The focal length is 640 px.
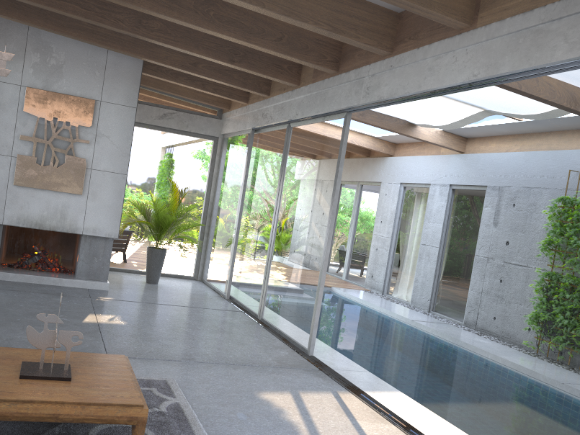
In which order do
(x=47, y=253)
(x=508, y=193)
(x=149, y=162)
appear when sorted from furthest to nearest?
1. (x=149, y=162)
2. (x=508, y=193)
3. (x=47, y=253)

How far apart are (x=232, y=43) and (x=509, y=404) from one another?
5.15 m

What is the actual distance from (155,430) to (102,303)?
4323mm

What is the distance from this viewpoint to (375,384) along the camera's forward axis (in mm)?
6308

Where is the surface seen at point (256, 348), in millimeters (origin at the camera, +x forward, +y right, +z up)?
(7032, -368, -1458)

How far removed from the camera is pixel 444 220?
40.2ft

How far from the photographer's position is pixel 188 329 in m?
7.47

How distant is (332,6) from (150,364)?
3592mm

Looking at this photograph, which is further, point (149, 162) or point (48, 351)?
point (149, 162)

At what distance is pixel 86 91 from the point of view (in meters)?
8.93

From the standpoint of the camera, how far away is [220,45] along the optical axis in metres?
7.75

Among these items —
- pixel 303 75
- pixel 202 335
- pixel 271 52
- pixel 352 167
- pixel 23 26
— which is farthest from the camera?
pixel 352 167

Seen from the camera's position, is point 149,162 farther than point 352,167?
No

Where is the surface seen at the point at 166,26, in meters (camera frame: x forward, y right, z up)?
(7.50, -1.45, 2.23)

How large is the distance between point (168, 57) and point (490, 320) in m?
6.56

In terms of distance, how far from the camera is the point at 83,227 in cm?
904

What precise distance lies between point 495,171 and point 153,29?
639 cm

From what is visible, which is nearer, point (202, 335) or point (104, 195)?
point (202, 335)

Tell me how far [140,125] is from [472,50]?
7.59m

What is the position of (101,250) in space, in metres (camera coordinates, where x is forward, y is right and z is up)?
(9.27, -2.76, -0.49)

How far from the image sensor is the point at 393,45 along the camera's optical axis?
19.5 feet

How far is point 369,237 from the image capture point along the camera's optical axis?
15059 millimetres

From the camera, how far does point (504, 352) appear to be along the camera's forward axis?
30.3 ft
